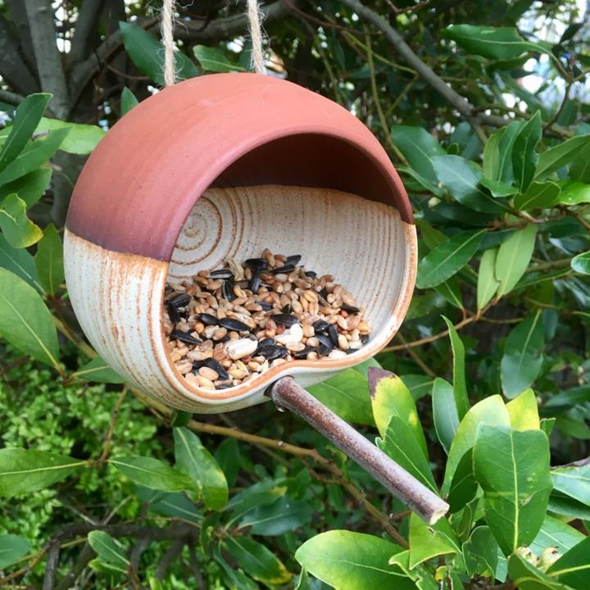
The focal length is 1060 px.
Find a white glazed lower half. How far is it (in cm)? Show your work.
Pixel: (243, 235)
Edges: (79, 319), (415, 238)
Apparent span = √((415 − 79)² + (319 − 238)²) = 346 px
Real span ≈ 13.8 cm
Distance from the camera = focal length × real span ÷ apparent span = 1060 × 13.8 ÷ 346 = 42.3 cm
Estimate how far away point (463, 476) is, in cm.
35.7
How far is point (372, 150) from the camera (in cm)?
38.1
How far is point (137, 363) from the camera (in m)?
0.351
